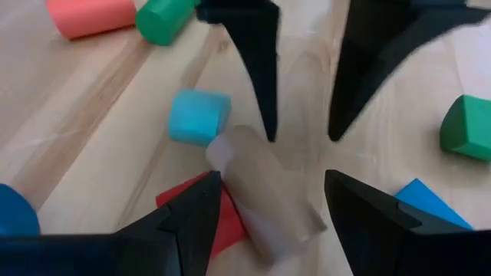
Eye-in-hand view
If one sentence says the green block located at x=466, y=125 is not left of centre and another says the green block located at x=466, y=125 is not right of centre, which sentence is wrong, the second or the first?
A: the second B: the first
A
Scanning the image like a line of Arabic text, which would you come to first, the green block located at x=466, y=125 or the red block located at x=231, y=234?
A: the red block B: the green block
B
